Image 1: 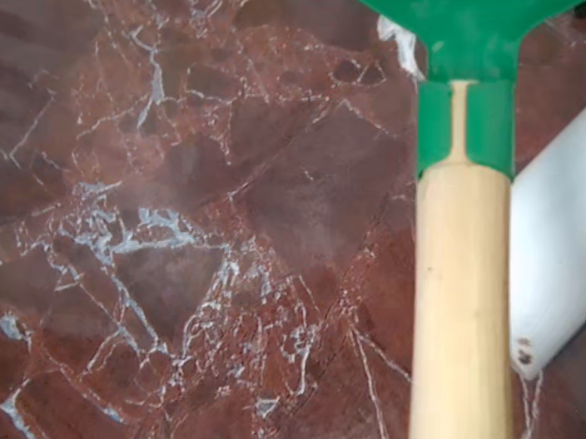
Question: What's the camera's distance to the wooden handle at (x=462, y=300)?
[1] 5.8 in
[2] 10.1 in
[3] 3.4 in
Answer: [3] 3.4 in

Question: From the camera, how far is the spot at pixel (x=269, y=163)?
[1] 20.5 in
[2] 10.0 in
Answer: [2] 10.0 in

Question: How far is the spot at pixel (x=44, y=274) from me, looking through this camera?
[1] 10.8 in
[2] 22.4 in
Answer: [1] 10.8 in

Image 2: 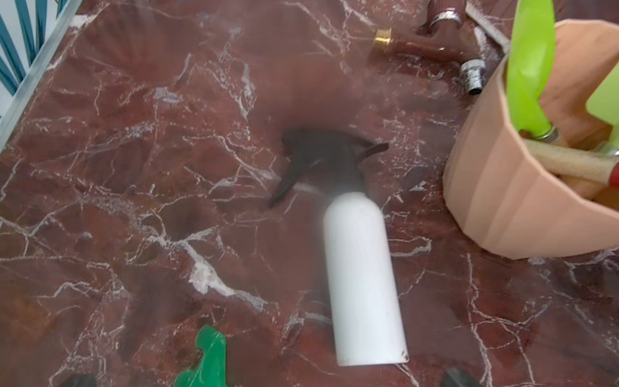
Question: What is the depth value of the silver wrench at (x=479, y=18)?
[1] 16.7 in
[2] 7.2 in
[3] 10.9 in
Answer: [1] 16.7 in

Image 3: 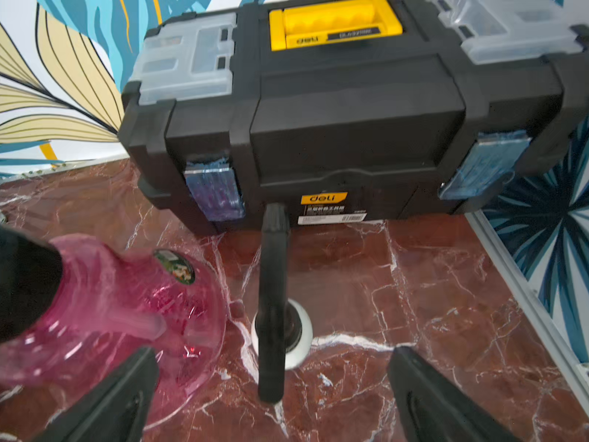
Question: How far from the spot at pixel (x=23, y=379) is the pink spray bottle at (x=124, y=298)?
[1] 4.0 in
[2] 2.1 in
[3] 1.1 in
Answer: [2] 2.1 in

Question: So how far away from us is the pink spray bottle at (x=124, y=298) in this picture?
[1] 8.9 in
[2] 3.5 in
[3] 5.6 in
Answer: [3] 5.6 in

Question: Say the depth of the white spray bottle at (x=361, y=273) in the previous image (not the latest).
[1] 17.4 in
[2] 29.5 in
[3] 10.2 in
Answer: [3] 10.2 in

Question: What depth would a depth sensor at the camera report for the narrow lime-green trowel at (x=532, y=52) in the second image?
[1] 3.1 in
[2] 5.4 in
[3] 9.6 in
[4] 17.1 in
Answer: [3] 9.6 in

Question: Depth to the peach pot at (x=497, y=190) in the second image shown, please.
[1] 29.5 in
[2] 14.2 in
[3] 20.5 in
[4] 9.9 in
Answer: [4] 9.9 in

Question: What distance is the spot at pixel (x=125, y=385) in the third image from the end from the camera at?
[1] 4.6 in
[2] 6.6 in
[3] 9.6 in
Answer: [3] 9.6 in

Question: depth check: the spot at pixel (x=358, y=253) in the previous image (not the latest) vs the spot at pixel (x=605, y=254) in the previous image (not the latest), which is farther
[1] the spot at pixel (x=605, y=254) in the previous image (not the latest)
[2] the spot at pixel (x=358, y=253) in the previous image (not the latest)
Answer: [1] the spot at pixel (x=605, y=254) in the previous image (not the latest)

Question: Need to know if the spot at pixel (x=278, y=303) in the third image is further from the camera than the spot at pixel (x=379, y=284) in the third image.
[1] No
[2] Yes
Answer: [1] No

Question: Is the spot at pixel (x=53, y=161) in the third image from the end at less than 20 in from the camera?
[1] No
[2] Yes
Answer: [2] Yes

